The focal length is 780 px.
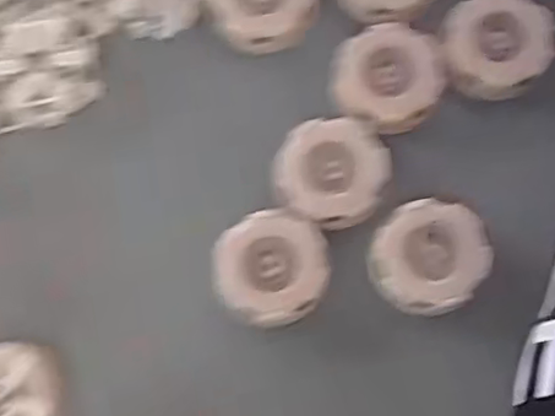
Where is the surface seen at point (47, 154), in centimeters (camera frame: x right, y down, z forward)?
(-14.0, -3.3, 47.5)

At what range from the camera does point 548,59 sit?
452 mm

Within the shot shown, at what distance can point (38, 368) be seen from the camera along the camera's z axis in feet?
1.405

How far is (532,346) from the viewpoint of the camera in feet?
1.143

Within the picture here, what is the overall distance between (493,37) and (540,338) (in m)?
0.196

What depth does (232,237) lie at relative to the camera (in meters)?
0.440

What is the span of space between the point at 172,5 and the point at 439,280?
0.226 m

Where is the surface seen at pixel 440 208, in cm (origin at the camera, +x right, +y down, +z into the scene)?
(9.1, 0.0, 43.9)

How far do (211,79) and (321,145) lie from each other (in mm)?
85

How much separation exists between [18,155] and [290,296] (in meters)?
0.186

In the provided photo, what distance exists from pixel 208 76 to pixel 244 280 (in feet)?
0.435

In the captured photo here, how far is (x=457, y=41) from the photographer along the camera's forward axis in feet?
1.507

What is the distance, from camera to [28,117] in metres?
0.471

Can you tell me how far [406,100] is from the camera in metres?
0.454

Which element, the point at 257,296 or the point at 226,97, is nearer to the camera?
the point at 257,296

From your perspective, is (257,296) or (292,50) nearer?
(257,296)

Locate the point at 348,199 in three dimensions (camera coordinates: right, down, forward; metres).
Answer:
(0.040, -0.005, 0.444)

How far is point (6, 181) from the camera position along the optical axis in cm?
46.9

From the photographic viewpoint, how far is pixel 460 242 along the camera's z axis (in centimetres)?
43.7

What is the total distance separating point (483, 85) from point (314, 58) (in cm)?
10.4
